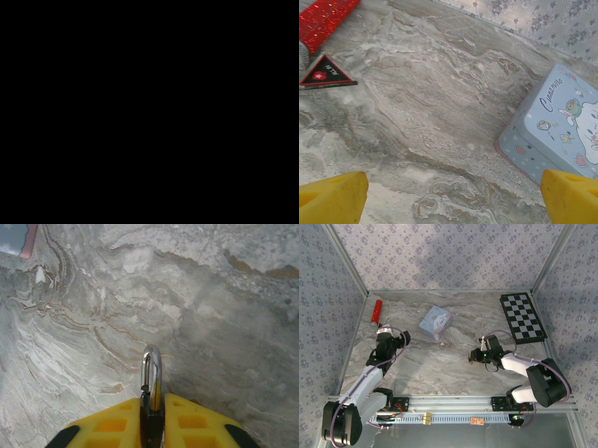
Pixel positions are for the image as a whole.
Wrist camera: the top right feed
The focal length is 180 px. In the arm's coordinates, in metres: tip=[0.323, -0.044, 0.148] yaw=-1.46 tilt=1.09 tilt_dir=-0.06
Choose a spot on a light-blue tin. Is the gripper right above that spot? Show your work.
Light-blue tin: pixel (561, 135)
Going straight down, the gripper lands at: (414, 212)
Error right in the image ~ 0.154 m
Error up in the image ~ 0.079 m
Image right, in the arm's axes = (cos(yaw), sin(yaw)) = (cos(-1.46), sin(-1.46)) = (0.111, -0.994)
Image up, in the arm's axes = (-sin(yaw), cos(yaw)) = (0.994, 0.111)
Move = error right * image right + error up * image up = 0.154 * (0.111, -0.994) + 0.079 * (0.994, 0.111) = (0.096, -0.144) m
Target = tip + move = (0.323, -0.044) + (0.096, -0.144) = (0.419, -0.188) m
Length of the move = sqrt(0.096**2 + (-0.144)**2) = 0.173 m
Lined up (within 0.02 m)? 0.173 >= 0.02, so no
